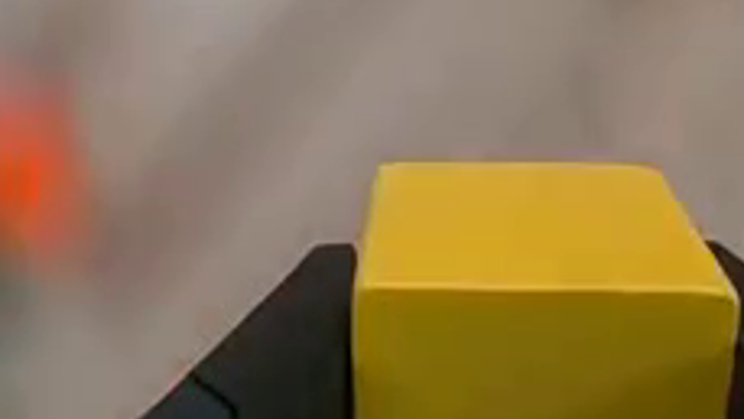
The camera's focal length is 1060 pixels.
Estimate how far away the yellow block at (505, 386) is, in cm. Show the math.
Actual size ≈ 2.9 cm
Edges: (355, 386), (729, 386)
Size in the image = 729 - 355 = 374 px
Depth = focal length · actual size / size in the image = 1060 · 2.9 / 374 = 8.2 cm
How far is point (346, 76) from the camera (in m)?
0.349
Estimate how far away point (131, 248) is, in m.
0.311
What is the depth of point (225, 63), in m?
0.327
